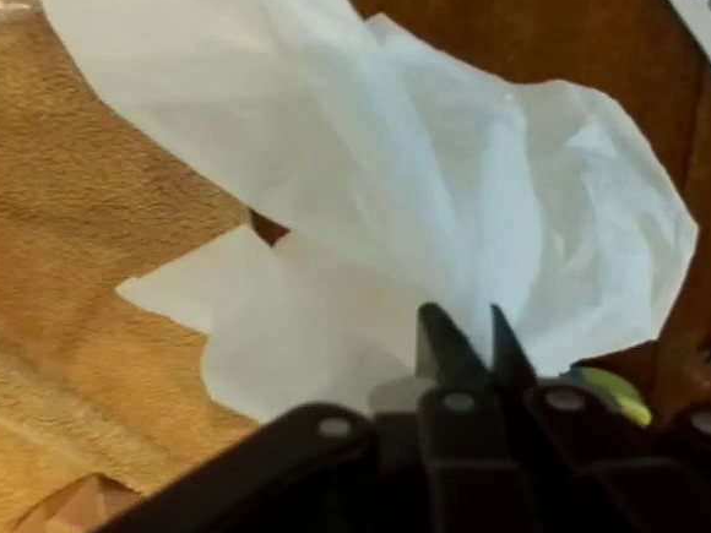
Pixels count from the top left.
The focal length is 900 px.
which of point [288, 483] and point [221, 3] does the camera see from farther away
Of point [288, 483] and point [221, 3], the more remote from the camera is point [221, 3].
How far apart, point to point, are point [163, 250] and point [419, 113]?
The segment joining point [163, 250] and point [419, 113] has a length of 19.5 cm.
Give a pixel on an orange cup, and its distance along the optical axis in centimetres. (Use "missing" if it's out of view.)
missing
